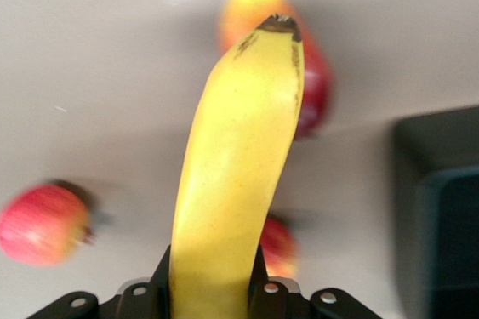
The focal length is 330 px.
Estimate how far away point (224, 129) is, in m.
0.11
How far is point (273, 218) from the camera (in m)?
0.35
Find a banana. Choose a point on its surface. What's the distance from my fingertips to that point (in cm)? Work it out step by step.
Where the fingertips would meet: at (215, 262), depth ≈ 16.4 cm
Banana: at (247, 115), depth ≈ 10.9 cm
Ahead = object depth - fingertip depth = 10.9 - 16.4 = -5.5 cm
Right of the fingertips ≈ 1.4 cm
Down from the fingertips ≈ -7.0 cm
Straight-line distance = √(ahead² + right² + down²) = √((-5.5)² + 1.4² + (-7.0)²) = 9.0 cm
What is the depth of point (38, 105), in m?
0.31
